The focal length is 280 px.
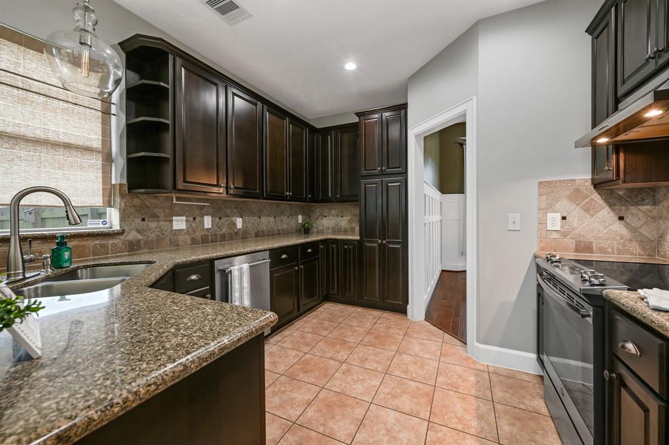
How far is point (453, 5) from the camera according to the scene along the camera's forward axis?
7.04ft

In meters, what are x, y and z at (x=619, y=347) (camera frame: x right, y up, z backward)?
(1.12, -0.50, -1.10)

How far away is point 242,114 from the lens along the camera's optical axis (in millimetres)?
2893

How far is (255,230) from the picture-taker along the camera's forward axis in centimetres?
359

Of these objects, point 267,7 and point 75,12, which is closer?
point 75,12

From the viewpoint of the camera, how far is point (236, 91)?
281 centimetres

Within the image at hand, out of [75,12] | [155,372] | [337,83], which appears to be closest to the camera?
[155,372]

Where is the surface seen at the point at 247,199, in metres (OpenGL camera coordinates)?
(-0.95, 0.25, -3.05)

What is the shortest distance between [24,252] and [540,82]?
3.72 meters

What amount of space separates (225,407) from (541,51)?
9.64 ft

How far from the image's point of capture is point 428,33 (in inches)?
98.0

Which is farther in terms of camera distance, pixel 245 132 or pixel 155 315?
pixel 245 132

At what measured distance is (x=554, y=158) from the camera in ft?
6.89

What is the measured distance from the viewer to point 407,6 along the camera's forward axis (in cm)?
217

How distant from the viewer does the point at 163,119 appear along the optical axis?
217 cm

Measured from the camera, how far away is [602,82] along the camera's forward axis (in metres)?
1.82

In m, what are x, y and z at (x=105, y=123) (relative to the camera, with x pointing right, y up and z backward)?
(-1.77, 0.77, -2.15)

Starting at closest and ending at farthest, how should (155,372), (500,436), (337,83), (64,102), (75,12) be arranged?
(155,372) → (75,12) → (500,436) → (64,102) → (337,83)

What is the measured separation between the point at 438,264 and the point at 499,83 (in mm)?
3498

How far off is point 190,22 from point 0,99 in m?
1.40

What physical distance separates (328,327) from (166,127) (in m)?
2.45

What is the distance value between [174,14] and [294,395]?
10.0 feet

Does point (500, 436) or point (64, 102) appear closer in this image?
point (500, 436)
